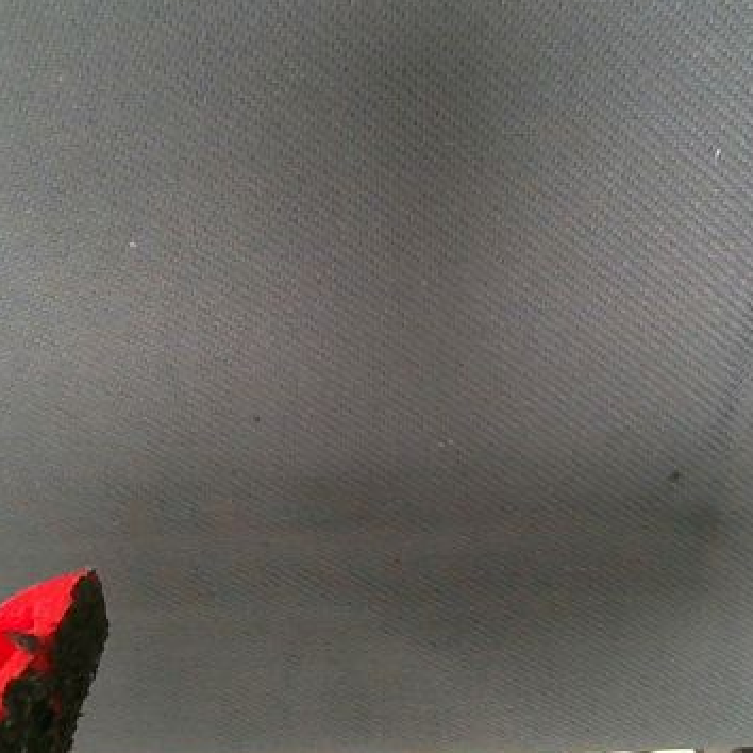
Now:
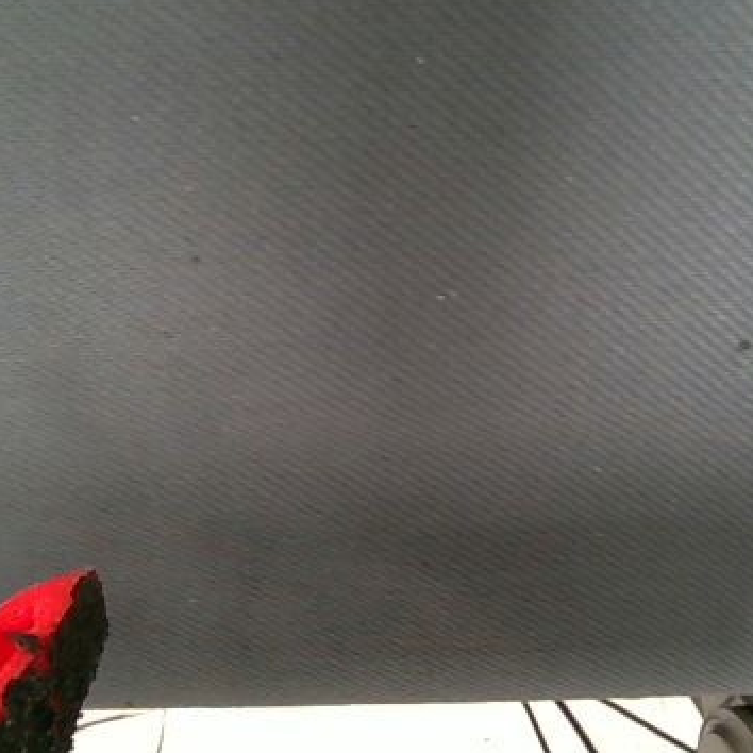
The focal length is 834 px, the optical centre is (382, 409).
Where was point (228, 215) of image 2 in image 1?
[280, 381]
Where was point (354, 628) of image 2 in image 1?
[374, 695]
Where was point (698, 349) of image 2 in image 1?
[645, 474]
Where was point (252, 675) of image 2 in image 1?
[289, 734]
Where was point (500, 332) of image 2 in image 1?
[489, 463]
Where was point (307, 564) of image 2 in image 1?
[336, 643]
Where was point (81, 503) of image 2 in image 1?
[156, 595]
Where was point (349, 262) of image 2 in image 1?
[372, 414]
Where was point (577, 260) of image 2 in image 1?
[547, 410]
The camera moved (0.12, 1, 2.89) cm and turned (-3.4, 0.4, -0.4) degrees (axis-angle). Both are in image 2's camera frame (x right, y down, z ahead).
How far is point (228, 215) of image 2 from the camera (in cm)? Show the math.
In image 1: (280, 381)
Lens distortion: small
With the camera's turn undone = (280, 381) rotated by (3.4, -0.4, 0.4) degrees = (274, 331)
Parallax in y = 331 - 215 = 116 px
Pixels from centre = 331 - 409 = -78 px
Depth = (focal length · move down - pixels from centre · move ahead) / parallax = (834 · 1 - (-78) · 2.89) / 116 = (834 - (-225.42)) / 116 = 1059.42 / 116 = 9.1 cm
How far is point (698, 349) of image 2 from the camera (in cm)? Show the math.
In image 1: (645, 474)
Lens distortion: small
With the camera's turn undone = (645, 474) rotated by (3.4, -0.4, 0.4) degrees = (638, 426)
Parallax in y = 426 - 349 = 77 px
Pixels from centre = 426 - 409 = 17 px
Depth = (focal length · move down - pixels from centre · move ahead) / parallax = (834 · 1 - 17 · 2.89) / 77 = (834 - 49.13) / 77 = 784.87 / 77 = 10.2 cm
